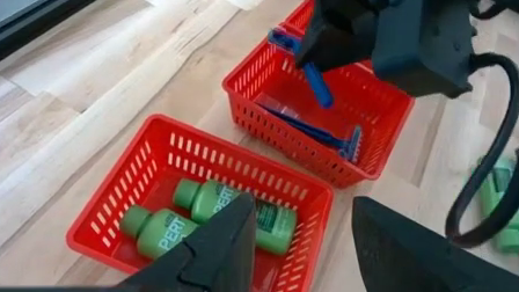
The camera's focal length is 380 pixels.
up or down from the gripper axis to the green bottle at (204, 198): down
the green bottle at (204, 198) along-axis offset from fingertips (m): 0.167
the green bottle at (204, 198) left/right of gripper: left
